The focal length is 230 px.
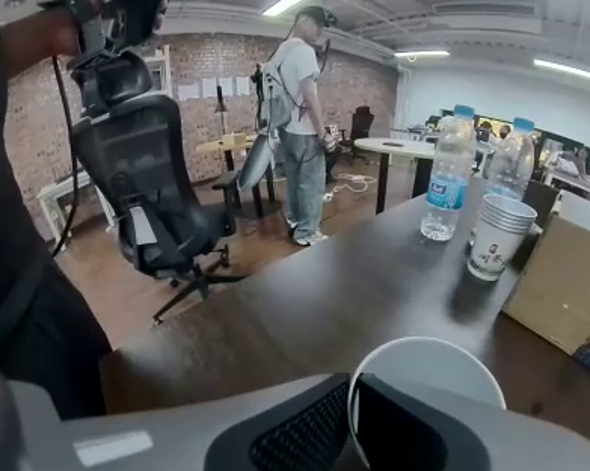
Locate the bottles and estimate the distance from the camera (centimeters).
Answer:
(450, 184), 29.0 centimeters

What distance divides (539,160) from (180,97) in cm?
613.5

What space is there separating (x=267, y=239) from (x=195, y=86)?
269.1 cm

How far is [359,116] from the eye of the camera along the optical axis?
4211mm

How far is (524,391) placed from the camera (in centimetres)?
10.2

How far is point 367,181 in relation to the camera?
335.5cm

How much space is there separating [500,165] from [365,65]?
5533 millimetres

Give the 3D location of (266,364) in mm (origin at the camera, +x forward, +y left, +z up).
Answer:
(189, 30, -114)

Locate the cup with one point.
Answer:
[442, 366]

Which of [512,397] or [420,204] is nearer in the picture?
[512,397]

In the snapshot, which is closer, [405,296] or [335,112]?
[405,296]

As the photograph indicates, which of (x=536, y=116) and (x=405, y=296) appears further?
(x=536, y=116)

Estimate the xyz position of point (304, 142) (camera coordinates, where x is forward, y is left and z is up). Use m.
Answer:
(1.481, -0.042, 0.609)

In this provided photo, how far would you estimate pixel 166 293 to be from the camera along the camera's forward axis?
4.882 feet

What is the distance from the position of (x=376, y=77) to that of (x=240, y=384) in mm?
5980

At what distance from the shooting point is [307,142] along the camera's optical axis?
147.9 cm

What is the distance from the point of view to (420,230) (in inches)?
14.58

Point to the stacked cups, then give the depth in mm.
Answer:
(495, 239), 208 mm

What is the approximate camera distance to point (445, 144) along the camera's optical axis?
0.920 feet

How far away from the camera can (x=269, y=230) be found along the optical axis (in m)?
2.154
